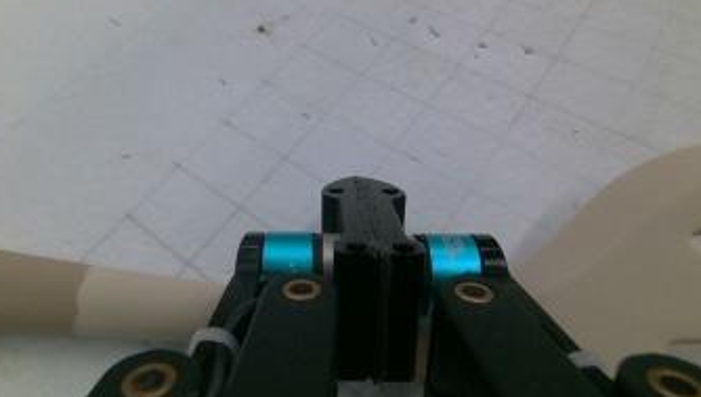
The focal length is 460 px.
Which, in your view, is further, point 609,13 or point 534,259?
point 609,13

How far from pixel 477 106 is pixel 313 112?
0.157 feet

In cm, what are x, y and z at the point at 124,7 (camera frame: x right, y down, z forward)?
(-8.6, -7.3, 16.4)

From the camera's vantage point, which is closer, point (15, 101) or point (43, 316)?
point (43, 316)

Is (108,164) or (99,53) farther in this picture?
(99,53)

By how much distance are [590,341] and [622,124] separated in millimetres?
69

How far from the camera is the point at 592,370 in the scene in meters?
0.06

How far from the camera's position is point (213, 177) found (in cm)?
12.2

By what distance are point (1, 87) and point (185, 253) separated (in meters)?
0.10

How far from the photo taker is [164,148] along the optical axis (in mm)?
128

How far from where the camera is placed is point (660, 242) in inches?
3.86

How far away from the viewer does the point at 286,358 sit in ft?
0.18

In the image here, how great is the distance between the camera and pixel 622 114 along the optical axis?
0.13 metres

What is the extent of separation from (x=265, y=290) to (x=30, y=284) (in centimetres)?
5.3

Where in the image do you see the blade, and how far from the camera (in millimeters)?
[666, 251], 97 millimeters

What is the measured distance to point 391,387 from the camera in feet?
0.29

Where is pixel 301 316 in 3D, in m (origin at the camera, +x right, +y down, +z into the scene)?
(-0.007, 0.016, 0.063)

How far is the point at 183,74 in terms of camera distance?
0.472ft
